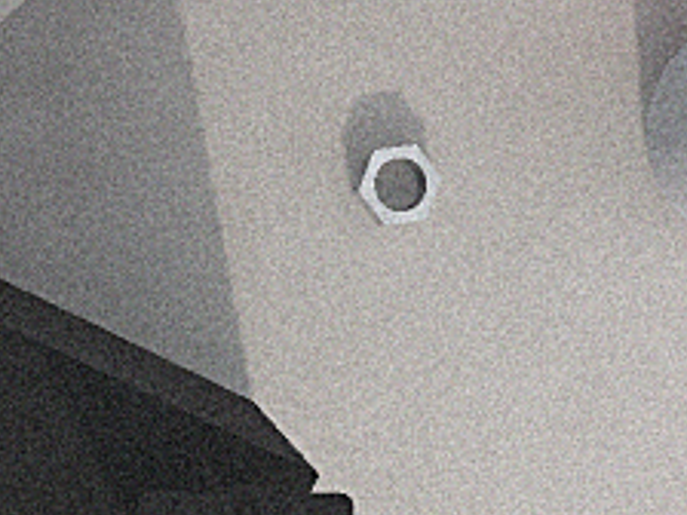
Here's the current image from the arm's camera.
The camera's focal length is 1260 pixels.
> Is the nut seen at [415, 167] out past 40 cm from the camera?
No
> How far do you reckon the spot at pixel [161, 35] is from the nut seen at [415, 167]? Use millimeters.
36
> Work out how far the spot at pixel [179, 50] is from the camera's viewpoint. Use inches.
6.4
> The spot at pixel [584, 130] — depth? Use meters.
0.173
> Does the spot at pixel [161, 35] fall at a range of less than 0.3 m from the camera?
Yes
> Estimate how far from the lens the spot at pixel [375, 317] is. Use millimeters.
168
